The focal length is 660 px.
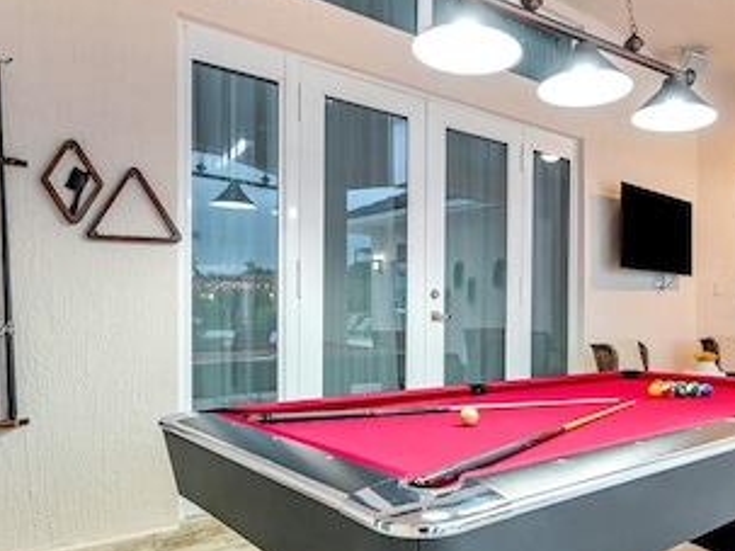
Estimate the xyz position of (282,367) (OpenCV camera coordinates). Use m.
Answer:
(-0.39, 0.46, 3.35)

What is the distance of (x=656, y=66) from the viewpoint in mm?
2254

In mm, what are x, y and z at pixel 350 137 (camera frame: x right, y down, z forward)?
(-58, -724, 3670)

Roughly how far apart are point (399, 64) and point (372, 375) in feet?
5.60

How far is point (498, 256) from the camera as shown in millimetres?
4320

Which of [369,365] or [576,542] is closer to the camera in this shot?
[576,542]

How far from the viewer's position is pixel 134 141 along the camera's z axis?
9.75ft

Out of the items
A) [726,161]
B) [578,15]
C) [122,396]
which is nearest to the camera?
[122,396]

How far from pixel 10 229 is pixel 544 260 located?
319 centimetres

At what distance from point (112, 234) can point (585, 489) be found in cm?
235

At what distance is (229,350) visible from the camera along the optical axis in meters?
3.26

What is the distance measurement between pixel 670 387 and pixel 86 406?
7.46 feet

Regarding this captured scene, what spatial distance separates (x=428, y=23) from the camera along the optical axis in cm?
395

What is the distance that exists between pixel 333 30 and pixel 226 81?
0.63 meters

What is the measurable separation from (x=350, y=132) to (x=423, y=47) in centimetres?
158

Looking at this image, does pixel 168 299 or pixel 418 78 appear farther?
pixel 418 78

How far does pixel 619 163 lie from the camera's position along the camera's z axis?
4.94 meters

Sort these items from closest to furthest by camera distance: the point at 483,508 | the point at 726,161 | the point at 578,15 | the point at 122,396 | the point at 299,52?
the point at 483,508 → the point at 122,396 → the point at 299,52 → the point at 578,15 → the point at 726,161

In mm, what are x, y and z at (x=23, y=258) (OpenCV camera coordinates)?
(-1248, -47, 2744)

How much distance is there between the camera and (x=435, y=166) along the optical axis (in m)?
3.98

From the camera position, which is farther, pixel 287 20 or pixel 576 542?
pixel 287 20

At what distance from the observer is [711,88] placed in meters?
5.51

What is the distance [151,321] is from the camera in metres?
2.96
